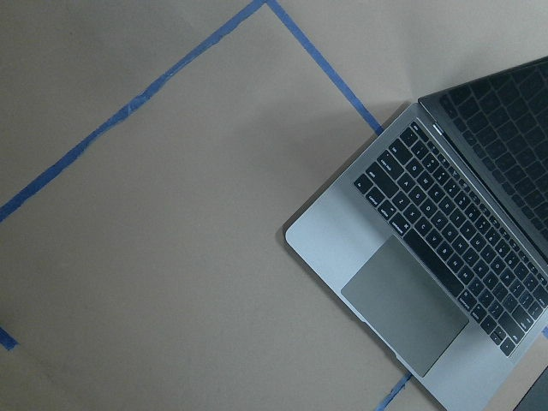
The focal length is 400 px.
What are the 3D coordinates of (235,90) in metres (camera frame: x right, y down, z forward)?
(-0.038, -0.117, 0.397)

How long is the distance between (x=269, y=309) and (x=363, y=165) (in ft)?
0.588

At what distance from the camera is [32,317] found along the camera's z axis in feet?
1.144

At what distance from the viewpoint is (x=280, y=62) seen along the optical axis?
409mm

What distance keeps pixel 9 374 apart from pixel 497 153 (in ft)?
1.619

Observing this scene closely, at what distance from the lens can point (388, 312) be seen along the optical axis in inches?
16.74

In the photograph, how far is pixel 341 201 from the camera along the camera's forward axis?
41.7 centimetres

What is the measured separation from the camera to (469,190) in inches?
17.79

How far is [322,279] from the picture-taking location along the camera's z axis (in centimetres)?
41.3

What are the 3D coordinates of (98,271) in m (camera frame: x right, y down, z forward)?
(-0.161, 0.058, 0.363)

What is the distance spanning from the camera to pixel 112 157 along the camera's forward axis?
14.51 inches

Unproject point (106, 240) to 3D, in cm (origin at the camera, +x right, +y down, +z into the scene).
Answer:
(-15.4, 3.0, 36.5)

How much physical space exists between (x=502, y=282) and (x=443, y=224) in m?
0.103

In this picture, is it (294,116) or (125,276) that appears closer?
(125,276)

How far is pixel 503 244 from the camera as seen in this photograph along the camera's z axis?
1.507 ft

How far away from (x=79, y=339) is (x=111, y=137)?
18.6cm

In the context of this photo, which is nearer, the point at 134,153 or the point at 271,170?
the point at 134,153

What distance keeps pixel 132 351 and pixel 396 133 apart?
0.347 meters

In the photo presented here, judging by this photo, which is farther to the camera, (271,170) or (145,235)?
(271,170)

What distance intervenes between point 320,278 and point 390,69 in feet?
0.790

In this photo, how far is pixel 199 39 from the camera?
390mm
